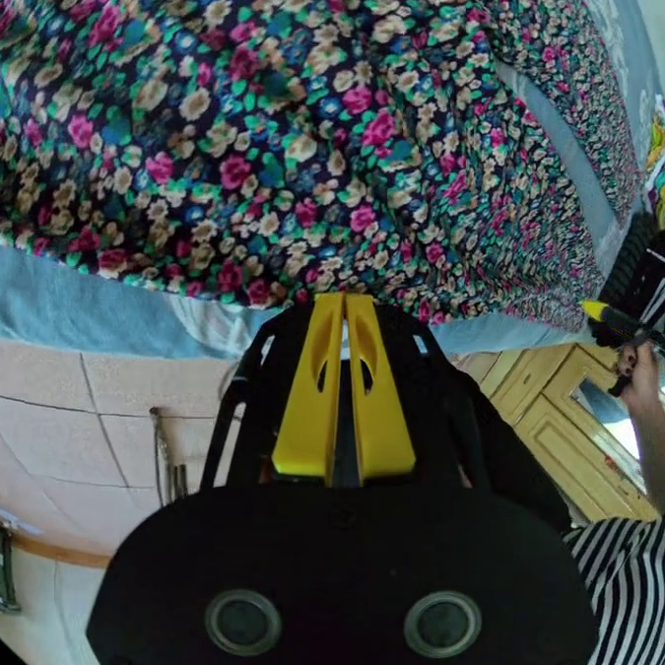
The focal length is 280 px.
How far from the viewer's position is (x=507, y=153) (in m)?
0.243

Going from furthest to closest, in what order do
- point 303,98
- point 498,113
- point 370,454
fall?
point 498,113
point 303,98
point 370,454

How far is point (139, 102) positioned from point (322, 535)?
23.2cm

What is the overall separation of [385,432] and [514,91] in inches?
16.45

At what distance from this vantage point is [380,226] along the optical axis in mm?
232

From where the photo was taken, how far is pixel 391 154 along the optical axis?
0.200 m

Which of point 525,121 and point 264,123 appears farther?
point 525,121

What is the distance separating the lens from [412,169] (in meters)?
0.213

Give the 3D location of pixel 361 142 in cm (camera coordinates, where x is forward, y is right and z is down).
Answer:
(19.0, 2.2, -15.5)

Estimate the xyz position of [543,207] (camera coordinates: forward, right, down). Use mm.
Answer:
(327, 336, -192)

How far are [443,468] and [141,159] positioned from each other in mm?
231

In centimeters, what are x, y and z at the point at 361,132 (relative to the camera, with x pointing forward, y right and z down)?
(18.3, 2.2, -16.0)

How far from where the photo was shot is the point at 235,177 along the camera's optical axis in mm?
175

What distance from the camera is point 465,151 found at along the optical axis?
0.728 ft

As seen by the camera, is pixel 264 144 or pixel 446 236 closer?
pixel 264 144

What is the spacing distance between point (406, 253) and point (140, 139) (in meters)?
0.243

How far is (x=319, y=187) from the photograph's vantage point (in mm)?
199

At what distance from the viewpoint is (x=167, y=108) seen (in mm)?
123

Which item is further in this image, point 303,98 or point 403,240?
point 403,240

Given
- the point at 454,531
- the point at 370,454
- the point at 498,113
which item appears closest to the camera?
the point at 454,531

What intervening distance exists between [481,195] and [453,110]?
0.102m

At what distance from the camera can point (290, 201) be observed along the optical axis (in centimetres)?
20.0

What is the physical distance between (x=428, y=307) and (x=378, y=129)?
0.189m
